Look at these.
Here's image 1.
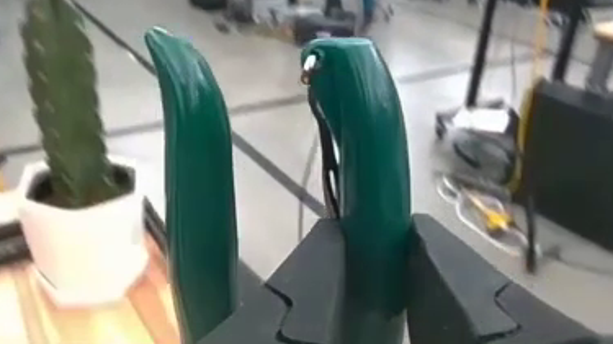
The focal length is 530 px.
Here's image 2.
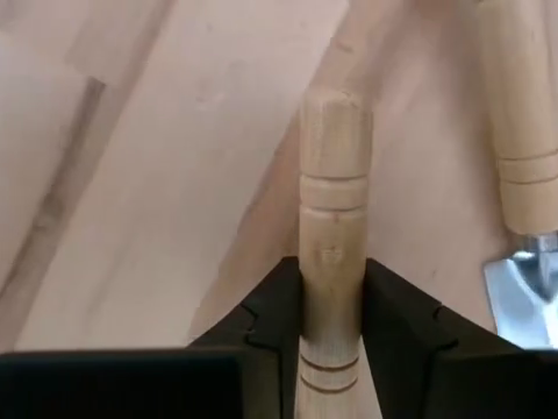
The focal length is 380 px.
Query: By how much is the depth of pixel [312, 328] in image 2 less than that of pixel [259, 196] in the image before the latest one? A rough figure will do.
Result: 2.4 metres
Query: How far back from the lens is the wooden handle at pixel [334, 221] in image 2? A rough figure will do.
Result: approximately 0.1 metres
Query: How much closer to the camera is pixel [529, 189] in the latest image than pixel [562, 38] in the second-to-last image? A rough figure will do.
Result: 2.4 metres
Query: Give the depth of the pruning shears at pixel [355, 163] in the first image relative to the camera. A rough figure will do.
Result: approximately 0.1 metres
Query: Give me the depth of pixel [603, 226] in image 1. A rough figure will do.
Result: approximately 2.2 metres
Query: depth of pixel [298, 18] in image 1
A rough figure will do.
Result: approximately 4.6 metres
